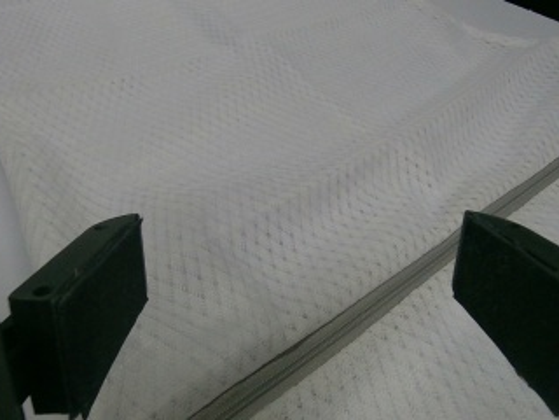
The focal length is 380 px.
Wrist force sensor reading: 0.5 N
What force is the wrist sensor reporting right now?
The wrist force sensor reports 0.5 N.
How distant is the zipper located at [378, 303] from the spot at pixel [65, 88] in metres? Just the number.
0.23
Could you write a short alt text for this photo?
Two dark gripper fingers reach over a pale, textured piece of cloth.
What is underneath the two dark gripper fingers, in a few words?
White mesh fabric
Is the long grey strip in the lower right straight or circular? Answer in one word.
Straight
